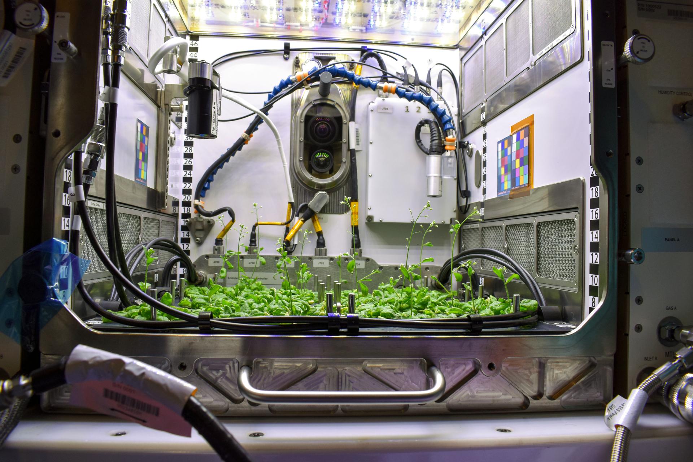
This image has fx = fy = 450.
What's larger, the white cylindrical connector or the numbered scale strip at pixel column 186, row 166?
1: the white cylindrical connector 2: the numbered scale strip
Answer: 2
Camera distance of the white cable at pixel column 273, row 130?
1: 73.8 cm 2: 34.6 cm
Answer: 1
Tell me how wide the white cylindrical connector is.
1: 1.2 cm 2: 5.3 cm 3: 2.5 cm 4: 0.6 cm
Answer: 3
